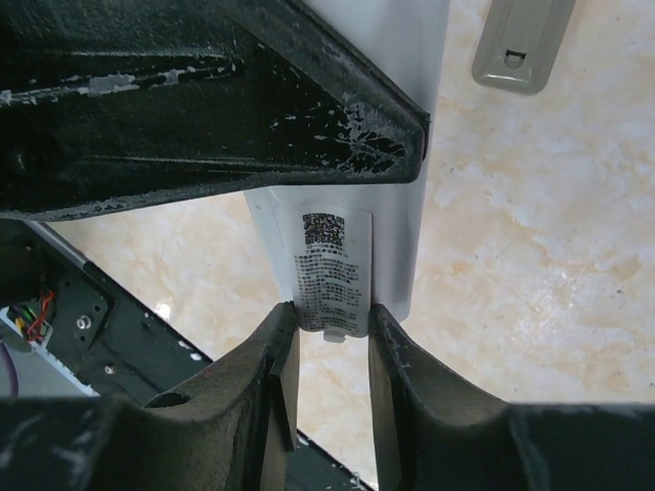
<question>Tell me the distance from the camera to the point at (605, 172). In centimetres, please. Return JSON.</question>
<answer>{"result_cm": 29.0}</answer>
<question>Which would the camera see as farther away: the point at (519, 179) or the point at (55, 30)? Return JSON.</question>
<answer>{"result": "point at (519, 179)"}</answer>
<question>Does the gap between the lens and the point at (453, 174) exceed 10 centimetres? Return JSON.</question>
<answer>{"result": true}</answer>
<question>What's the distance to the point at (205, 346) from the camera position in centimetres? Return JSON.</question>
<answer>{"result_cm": 41.9}</answer>
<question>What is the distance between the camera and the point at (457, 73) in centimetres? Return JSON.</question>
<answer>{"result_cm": 30.8}</answer>
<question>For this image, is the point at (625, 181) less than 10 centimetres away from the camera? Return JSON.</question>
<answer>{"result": false}</answer>
